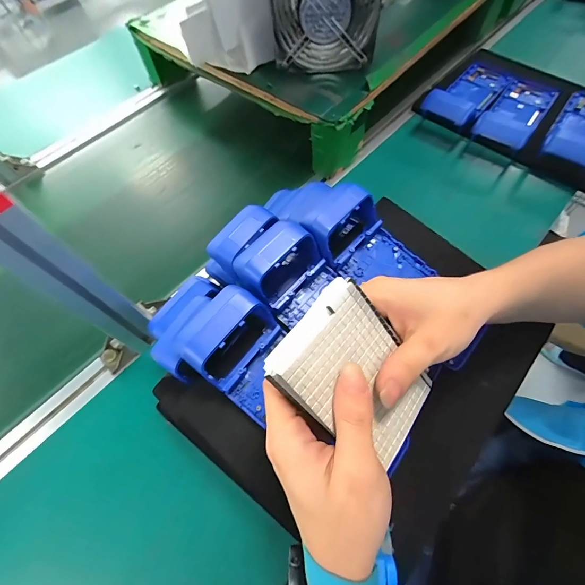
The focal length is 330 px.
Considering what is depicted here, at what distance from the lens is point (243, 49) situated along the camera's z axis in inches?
20.40

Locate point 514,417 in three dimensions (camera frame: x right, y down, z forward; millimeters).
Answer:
(273, 154, 400)

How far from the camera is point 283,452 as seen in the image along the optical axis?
19.6cm

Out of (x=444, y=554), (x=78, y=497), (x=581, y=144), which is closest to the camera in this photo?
(x=444, y=554)

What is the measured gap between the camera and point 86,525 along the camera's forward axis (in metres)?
0.42

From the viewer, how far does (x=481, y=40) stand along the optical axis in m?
0.71

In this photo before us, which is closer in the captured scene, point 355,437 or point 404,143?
point 355,437

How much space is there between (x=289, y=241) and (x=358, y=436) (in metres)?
0.20

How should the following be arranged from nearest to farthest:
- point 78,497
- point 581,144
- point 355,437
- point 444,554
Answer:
point 355,437 < point 444,554 < point 78,497 < point 581,144

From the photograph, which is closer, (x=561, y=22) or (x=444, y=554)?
(x=444, y=554)

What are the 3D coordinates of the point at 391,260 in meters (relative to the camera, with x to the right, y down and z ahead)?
(0.114, -0.036, 0.374)

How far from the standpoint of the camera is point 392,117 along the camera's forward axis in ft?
2.06

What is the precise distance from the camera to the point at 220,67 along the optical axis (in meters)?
0.54

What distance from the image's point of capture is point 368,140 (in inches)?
23.41

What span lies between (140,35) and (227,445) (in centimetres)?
74.1

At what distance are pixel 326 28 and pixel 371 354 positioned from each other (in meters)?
0.48

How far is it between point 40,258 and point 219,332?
0.15 metres

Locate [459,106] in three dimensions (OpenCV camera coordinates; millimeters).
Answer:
(274, -306, 535)

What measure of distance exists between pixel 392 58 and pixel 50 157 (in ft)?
2.15

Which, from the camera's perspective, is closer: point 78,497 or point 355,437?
point 355,437

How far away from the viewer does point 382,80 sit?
52.6 centimetres

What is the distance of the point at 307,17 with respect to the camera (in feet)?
1.50

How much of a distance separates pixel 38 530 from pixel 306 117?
0.64m
